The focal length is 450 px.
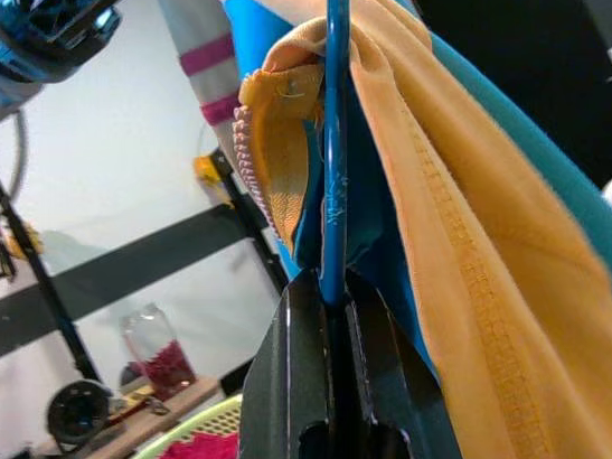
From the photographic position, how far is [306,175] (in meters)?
0.11

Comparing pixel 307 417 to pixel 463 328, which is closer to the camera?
pixel 307 417

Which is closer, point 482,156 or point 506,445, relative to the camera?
point 506,445

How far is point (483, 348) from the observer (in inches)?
3.29

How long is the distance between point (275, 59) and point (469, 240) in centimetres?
5.8

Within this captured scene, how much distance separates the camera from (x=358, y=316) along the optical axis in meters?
0.08

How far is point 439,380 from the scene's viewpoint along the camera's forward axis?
3.05 inches

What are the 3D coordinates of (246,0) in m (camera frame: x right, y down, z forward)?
(-0.019, -0.073, 0.141)

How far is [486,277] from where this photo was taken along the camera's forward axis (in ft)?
0.29

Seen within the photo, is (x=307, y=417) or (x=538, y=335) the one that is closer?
(x=307, y=417)

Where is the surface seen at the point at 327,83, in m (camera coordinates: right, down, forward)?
(0.004, -0.031, 0.095)

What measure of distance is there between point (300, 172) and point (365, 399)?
6.0 cm

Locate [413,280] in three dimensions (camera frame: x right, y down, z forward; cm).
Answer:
(2.0, 0.9, 8.4)

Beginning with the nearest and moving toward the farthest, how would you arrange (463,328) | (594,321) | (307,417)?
(307,417) → (463,328) → (594,321)

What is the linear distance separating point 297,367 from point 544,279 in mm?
74

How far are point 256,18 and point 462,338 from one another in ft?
0.37

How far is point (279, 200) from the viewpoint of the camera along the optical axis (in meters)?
0.11

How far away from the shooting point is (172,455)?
2.046ft

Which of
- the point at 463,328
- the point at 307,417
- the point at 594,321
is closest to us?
the point at 307,417

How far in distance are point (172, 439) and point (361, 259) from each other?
64.0cm

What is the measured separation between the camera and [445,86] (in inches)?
4.56

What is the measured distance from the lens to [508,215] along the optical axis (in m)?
0.11
